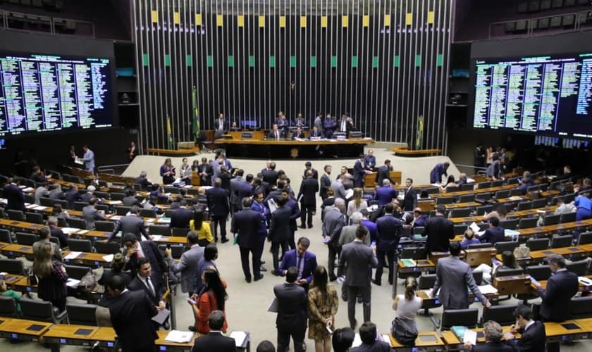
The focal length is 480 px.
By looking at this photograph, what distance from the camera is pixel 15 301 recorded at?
5508 mm

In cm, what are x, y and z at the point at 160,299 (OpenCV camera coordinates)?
(-155, 142, 553)

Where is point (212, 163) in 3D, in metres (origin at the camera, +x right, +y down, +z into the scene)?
(-2.21, -0.33, 12.77)

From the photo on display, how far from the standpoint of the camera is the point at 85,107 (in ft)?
50.7

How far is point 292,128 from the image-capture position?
17609 millimetres

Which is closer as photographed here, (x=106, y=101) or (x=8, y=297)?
(x=8, y=297)

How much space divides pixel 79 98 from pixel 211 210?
8371 mm

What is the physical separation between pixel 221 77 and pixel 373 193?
34.5 ft

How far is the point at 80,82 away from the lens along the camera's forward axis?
15.2 meters

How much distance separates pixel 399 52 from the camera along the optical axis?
63.6 feet

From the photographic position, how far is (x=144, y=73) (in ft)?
60.4

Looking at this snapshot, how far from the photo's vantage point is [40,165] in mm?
16172

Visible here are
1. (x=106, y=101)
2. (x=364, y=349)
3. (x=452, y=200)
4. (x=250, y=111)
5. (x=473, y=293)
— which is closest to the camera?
(x=364, y=349)

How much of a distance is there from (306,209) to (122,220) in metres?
5.09

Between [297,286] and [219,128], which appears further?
[219,128]

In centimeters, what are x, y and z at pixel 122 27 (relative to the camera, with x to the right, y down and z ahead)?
(-660, -566, 1833)

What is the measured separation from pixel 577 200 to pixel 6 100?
14.1 metres

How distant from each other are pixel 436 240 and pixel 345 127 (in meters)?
10.8

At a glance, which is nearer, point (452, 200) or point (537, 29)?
point (452, 200)

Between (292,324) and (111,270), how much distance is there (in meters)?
2.03

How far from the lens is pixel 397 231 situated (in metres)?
7.36

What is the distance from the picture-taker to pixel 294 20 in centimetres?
1975

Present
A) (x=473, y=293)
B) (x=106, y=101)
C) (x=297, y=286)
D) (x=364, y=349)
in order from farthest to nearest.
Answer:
1. (x=106, y=101)
2. (x=473, y=293)
3. (x=297, y=286)
4. (x=364, y=349)
